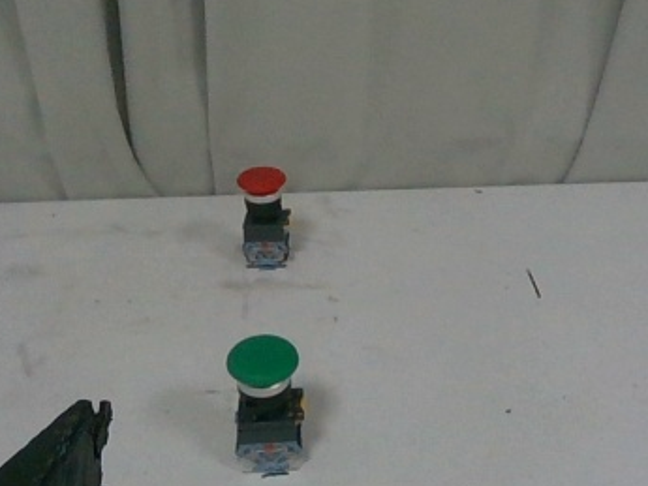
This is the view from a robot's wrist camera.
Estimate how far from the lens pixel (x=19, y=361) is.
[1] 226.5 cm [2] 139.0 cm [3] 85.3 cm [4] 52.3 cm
4
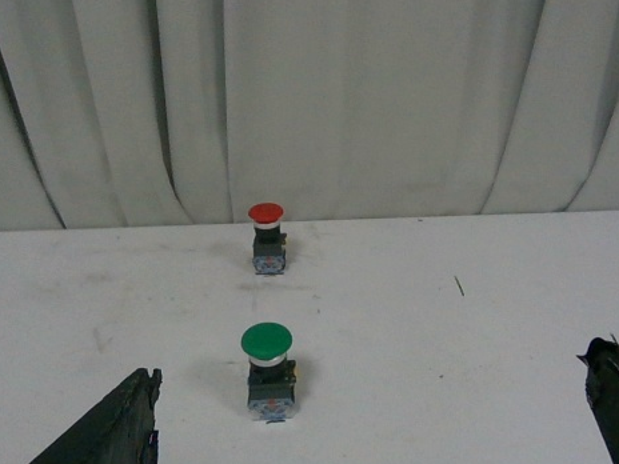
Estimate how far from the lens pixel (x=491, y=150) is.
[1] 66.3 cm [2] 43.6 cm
1
